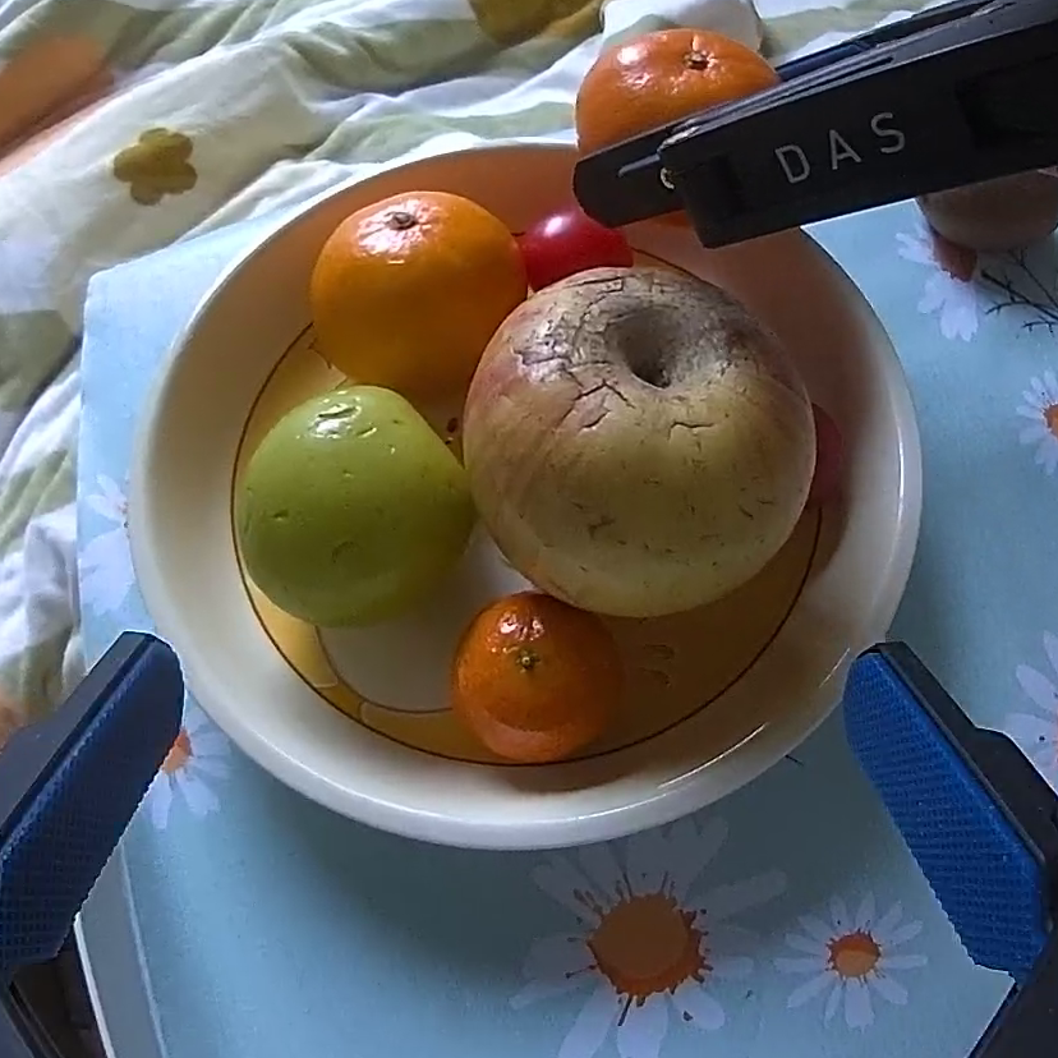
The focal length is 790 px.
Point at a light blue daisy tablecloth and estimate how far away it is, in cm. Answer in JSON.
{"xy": [780, 1043], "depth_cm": 13.4}
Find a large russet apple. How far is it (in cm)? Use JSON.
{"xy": [639, 442], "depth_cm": 13.2}
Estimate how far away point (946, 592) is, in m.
0.191
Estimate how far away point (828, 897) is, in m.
0.153
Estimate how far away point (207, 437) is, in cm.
21.0
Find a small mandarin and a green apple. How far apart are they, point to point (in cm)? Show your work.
Small mandarin: pixel (537, 675), depth ≈ 15.4 cm
Green apple: pixel (352, 506), depth ≈ 15.9 cm
Difference in the image plane ≈ 5.1 cm
Depth difference = 15.9 - 15.4 = 0.5 cm
Straight-line distance = √(difference in the image plane² + depth difference²) = √(5.1² + 0.5²) = 5.1 cm
